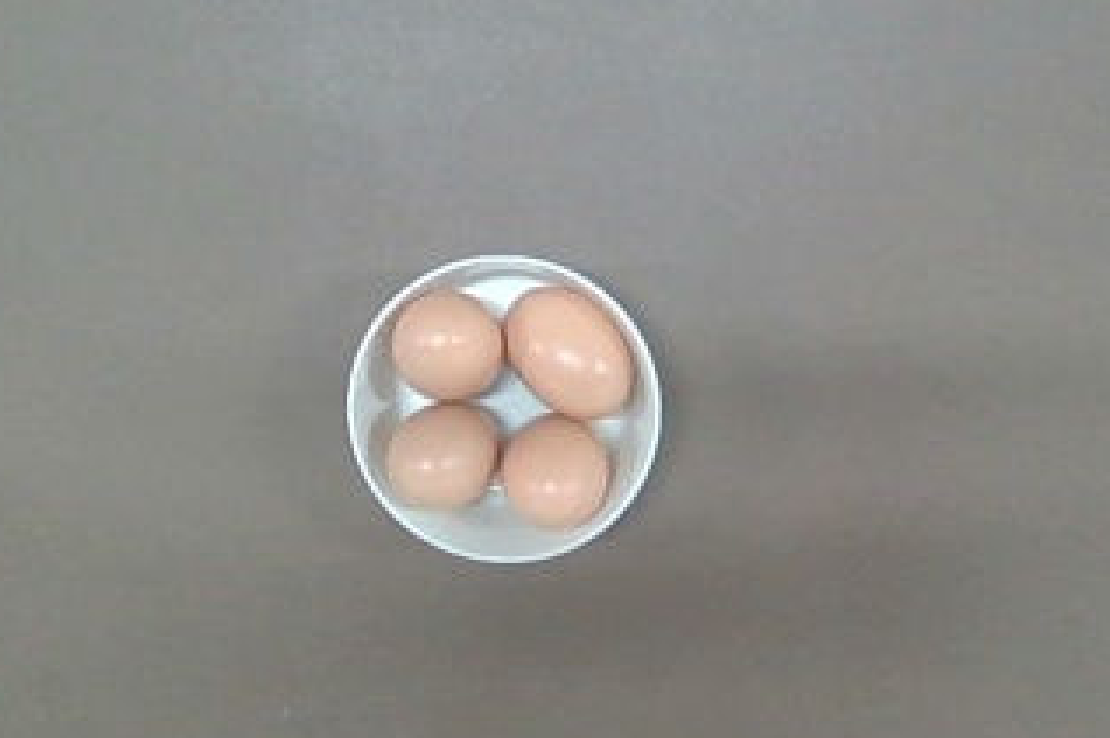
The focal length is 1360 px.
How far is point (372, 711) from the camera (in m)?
0.583
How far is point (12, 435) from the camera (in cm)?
56.7
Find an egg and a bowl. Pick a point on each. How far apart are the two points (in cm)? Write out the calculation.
Egg: pixel (565, 344), depth ≈ 51.3 cm
Bowl: pixel (488, 529), depth ≈ 52.9 cm
Difference in the image plane ≈ 7.9 cm
Depth difference = 52.9 − 51.3 = 1.6 cm
Total distance = √(difference in the image plane² + depth difference²) = √(7.9² + 1.6²) = 8.1 cm
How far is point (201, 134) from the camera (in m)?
0.547
